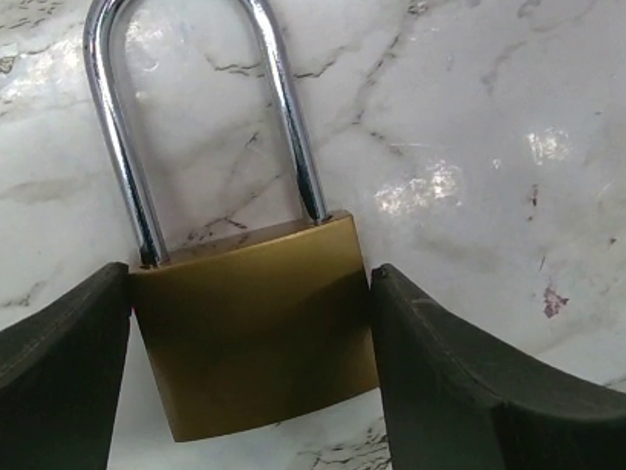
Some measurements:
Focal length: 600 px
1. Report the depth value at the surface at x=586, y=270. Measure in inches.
6.6 inches
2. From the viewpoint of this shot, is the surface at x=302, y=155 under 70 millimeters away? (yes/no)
No
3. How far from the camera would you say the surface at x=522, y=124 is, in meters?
0.155 meters
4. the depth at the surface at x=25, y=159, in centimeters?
14.4 centimeters
